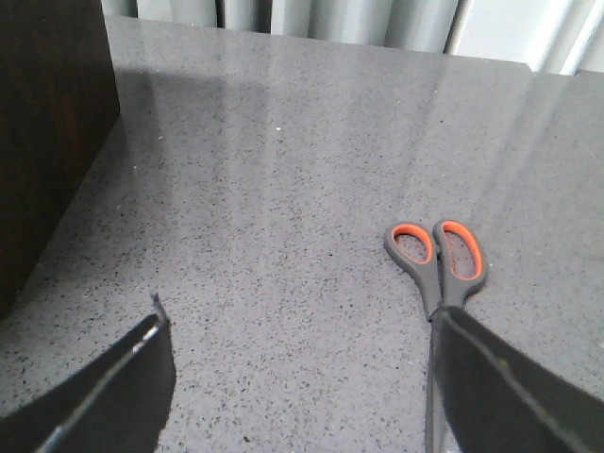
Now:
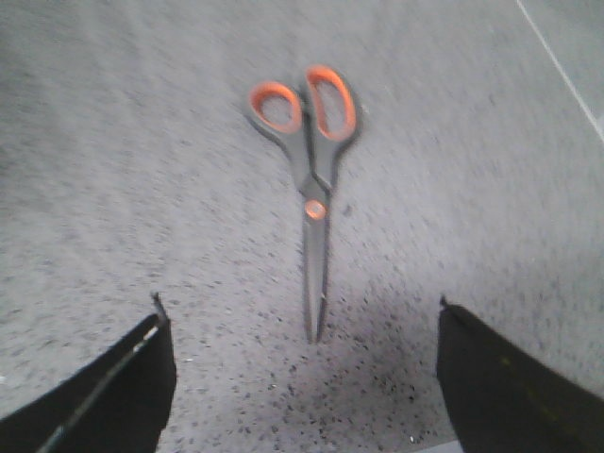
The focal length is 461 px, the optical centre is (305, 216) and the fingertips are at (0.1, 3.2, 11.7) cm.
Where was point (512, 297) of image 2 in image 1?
out of view
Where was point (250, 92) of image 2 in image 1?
[391, 227]
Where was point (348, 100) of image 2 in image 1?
[477, 253]
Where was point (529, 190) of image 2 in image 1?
out of view
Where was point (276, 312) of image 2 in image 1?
[398, 423]
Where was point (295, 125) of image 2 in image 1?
[429, 260]
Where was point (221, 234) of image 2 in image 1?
[354, 337]
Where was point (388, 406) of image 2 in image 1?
out of view
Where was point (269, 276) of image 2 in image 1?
[394, 386]
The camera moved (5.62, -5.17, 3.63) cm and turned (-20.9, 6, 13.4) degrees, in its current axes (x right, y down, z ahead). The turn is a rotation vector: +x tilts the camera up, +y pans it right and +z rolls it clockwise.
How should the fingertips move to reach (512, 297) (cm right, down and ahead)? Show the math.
Match in image 1: out of view, so can't triangulate
Depth by eye ~ 27.8 cm
Right of the camera = (x - centre x) * depth / focal length = (512 - 305) * 27.8 / 461 = 12.5 cm
Down from the camera = (y - centre y) * depth / focal length = (297 - 216) * 27.8 / 461 = 4.9 cm
Offset = (right, down, depth) - fingertips = (12.5, 4.9, 27.8) - (0.1, 3.2, 11.7) = (12.4, 1.7, 16.1) cm
Would closing now pinch that exact spot? no
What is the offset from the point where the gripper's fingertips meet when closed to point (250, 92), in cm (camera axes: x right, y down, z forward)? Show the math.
Match in image 1: (391, 227)
Lens distortion: small
Without the rotation = (391, 227) rotated by (20.9, -6, -13.4) degrees = (326, 39)
Shift in x = 326 - 250 = 76 px
Pixels from centre = 326 - 305 = 21 px
Depth = (focal length * move right - pixels from centre * move ahead) / shift = (461 * 5.62 - 21 * 3.63) / 76 = (2590.82 - 76.23) / 76 = 2514.59 / 76 = 33.1 cm
Right of the camera = (x - centre x) * depth / focal length = (250 - 305) * 33.1 / 461 = -3.9 cm
Down from the camera = (y - centre y) * depth / focal length = (92 - 216) * 33.1 / 461 = -8.9 cm
Offset = (right, down, depth) - fingertips = (-3.9, -8.9, 33.1) - (0.1, 3.2, 11.7) = (-4.0, -12.1, 21.4) cm
Would closing now pinch that exact spot? no
